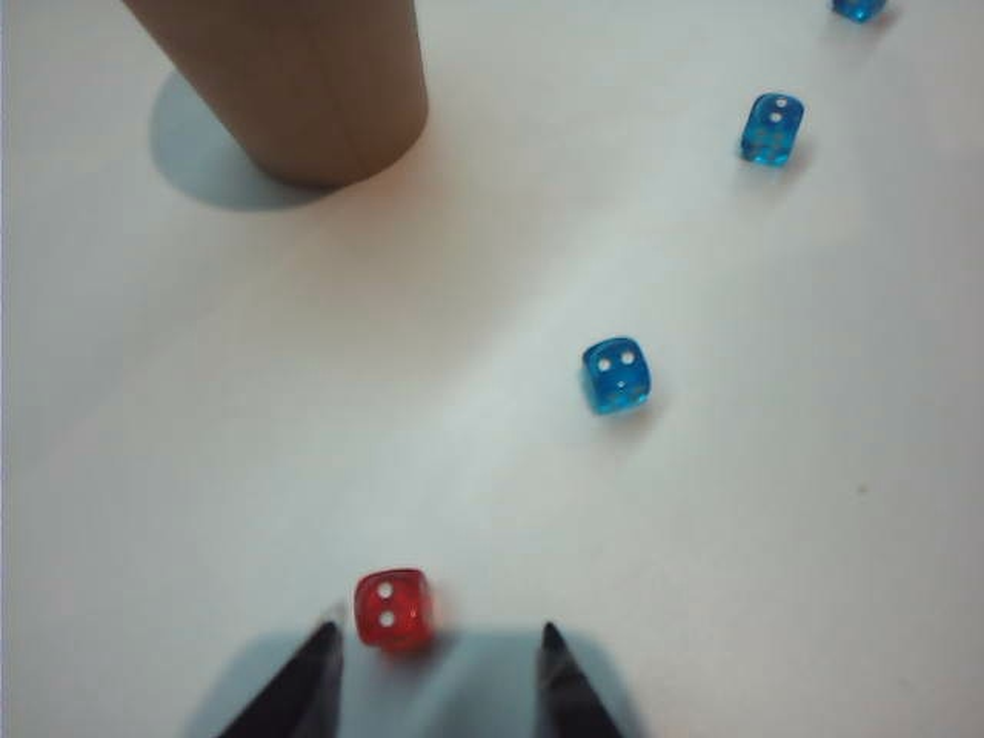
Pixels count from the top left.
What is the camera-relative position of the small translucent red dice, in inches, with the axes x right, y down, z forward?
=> (-0.8, 1.6, 4.8)
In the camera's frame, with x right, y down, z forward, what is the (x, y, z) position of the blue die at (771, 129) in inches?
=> (2.4, -2.2, 6.3)
